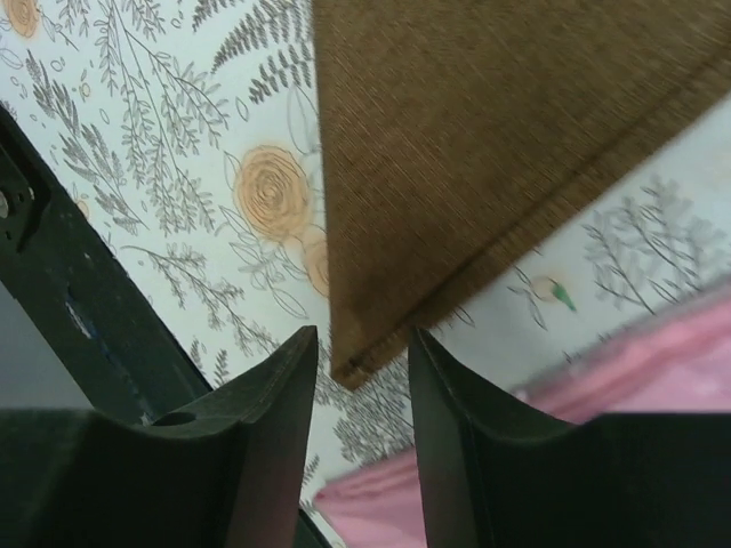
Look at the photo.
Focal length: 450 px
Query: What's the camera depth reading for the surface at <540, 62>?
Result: Approx. 12.6 centimetres.
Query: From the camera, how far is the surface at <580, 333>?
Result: Approx. 14.6 centimetres.
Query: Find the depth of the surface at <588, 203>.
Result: Approx. 13.2 centimetres.
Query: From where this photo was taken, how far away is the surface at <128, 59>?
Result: Approx. 20.2 centimetres.
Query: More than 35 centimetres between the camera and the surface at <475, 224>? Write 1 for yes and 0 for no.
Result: 0
